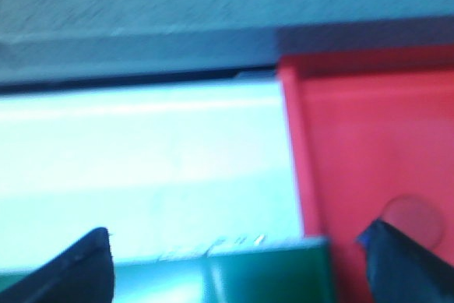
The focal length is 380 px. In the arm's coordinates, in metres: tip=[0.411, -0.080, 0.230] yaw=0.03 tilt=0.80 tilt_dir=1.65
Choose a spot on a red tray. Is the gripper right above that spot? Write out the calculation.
Red tray: at (388, 125)
Spot straight below the gripper: (259, 293)
Gap right in the picture ≈ 0.121 m
Gap up in the picture ≈ 0.147 m
Picture right, in the arm's axes = (cos(yaw), sin(yaw)) = (cos(0.03), sin(0.03)) = (1.000, 0.030)
Picture up, in the arm's axes = (-sin(yaw), cos(yaw)) = (-0.030, 1.000)
Move = gap right · picture right + gap up · picture up = 0.121 · (1.000, 0.030) + 0.147 · (-0.030, 1.000) = (0.117, 0.151) m
Target = tip + move = (0.411, -0.080) + (0.117, 0.151) = (0.528, 0.071) m
Length of the move = √(0.117² + 0.151²) = 0.191 m
Lined up (within 0.02 m)? 0.191 ≥ 0.02, so no
